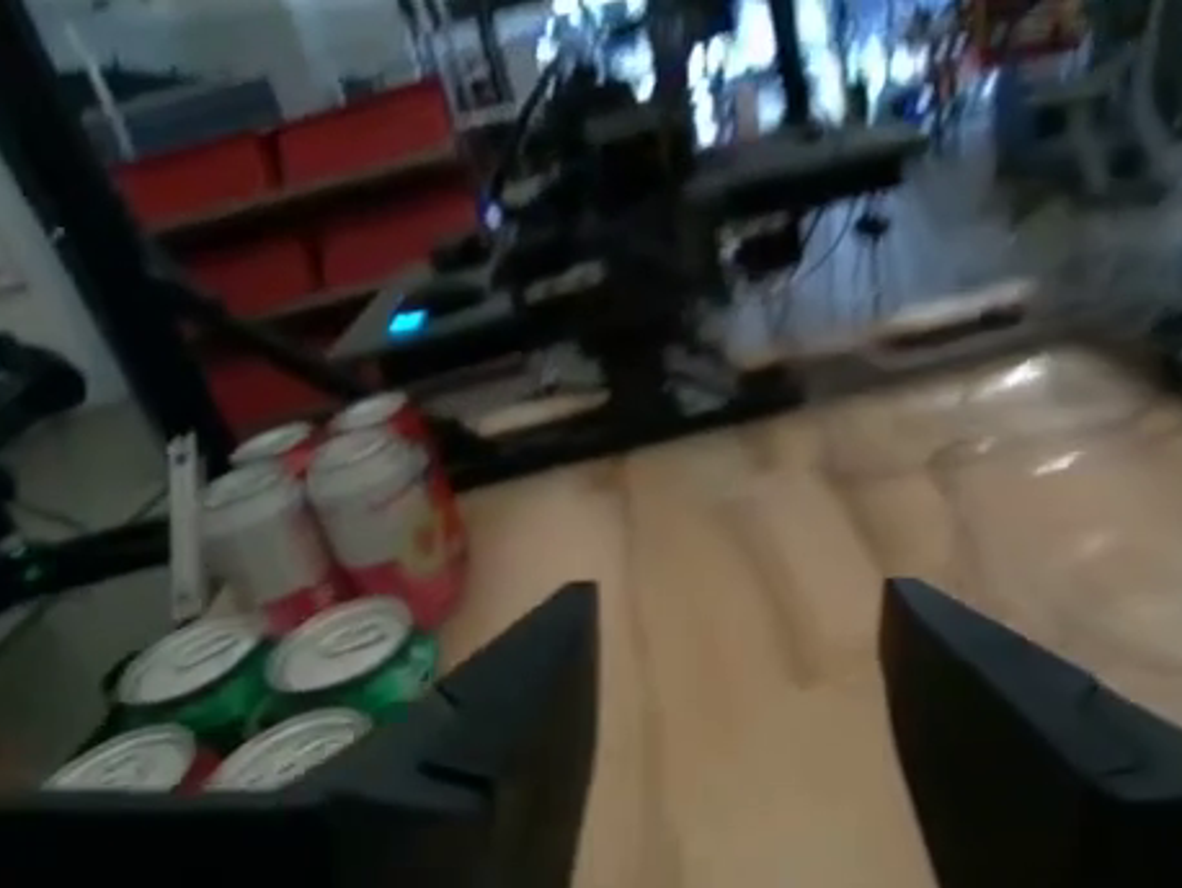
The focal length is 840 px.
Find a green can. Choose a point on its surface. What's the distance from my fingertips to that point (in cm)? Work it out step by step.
Where the fingertips would meet: pixel (724, 613), depth ≈ 10.9 cm
Green can: pixel (352, 662), depth ≈ 30.1 cm
Ahead = object depth - fingertip depth = 30.1 - 10.9 = 19.2 cm
Right of the fingertips ≈ -11.5 cm
Down from the fingertips ≈ 5.0 cm
Distance = √(ahead² + right² + down²) = √(19.2² + (-11.5)² + 5.0²) = 22.9 cm
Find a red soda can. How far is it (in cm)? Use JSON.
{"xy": [264, 553], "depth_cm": 49.5}
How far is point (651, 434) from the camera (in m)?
0.719
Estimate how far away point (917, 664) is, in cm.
8.8
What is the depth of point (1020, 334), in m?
0.718
